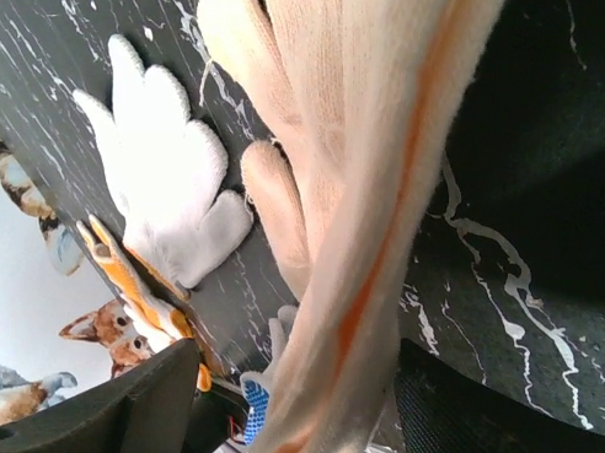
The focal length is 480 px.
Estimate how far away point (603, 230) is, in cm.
11.2
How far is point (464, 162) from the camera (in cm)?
12.9
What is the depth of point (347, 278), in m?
0.086
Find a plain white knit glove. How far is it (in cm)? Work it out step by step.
Location: (164, 160)
Endpoints: (108, 45), (206, 274)
Apparent size = √((206 − 108)² + (274 − 45)²) = 249 px
Actual size ≈ 13.6 cm
Depth = focal length × actual size ÷ apparent size = 480 × 13.6 ÷ 249 = 26.2 cm
